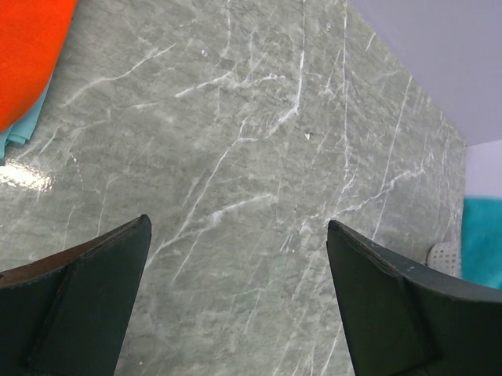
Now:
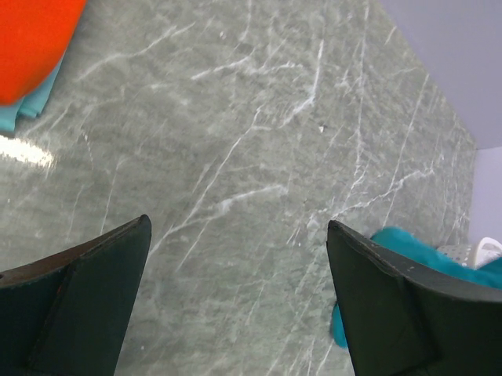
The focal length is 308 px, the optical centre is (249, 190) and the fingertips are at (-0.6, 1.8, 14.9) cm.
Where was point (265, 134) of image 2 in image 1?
[252, 145]
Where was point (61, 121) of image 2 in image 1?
[50, 145]
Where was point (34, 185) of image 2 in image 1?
[25, 209]
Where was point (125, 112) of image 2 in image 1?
[112, 133]
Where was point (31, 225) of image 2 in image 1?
[25, 248]
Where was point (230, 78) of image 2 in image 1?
[213, 93]
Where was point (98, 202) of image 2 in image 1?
[89, 221]
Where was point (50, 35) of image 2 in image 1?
[34, 66]
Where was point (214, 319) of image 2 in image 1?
[212, 330]
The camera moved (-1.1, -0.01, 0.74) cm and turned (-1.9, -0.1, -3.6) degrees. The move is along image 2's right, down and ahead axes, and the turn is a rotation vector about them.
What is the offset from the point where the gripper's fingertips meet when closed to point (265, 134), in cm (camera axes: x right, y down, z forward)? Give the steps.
Match in image 1: (252, 145)
Lens distortion: small
With the camera's turn undone = (252, 145) rotated by (1.9, 0.1, 3.6) degrees = (256, 135)
Shift in x = 256 - 265 = -9 px, too small to triangulate
Depth ≈ 35.6 cm
Right of the camera = (x - centre x) * depth / focal length = (265 - 249) * 35.6 / 308 = 1.8 cm
Down from the camera = (y - centre y) * depth / focal length = (134 - 190) * 35.6 / 308 = -6.5 cm
Offset = (right, down, depth) - fingertips = (1.8, -6.5, 35.6) - (-0.6, 1.8, 14.9) = (2.4, -8.3, 20.7) cm
Would the fingertips close on that exact spot? no
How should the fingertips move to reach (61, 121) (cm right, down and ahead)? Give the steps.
Match in image 1: (50, 145)
Lens distortion: small
With the camera's turn undone = (50, 145) rotated by (1.9, 0.1, 3.6) degrees = (53, 122)
Shift in x = 53 - 61 = -8 px, too small to triangulate
Depth ≈ 23.0 cm
Right of the camera ≈ -14.2 cm
Down from the camera ≈ -5.2 cm
Offset = (right, down, depth) - fingertips = (-14.2, -5.2, 23.0) - (-0.6, 1.8, 14.9) = (-13.6, -7.0, 8.1) cm
Would the fingertips close on that exact spot? no
